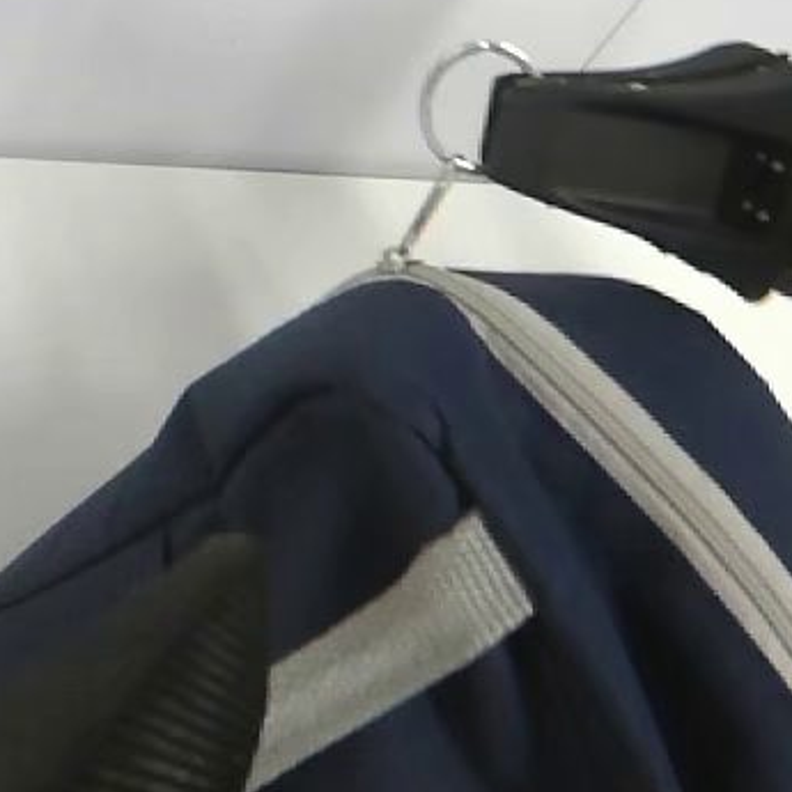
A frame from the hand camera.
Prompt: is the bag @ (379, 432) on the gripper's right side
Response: No.

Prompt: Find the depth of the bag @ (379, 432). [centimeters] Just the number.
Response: 19

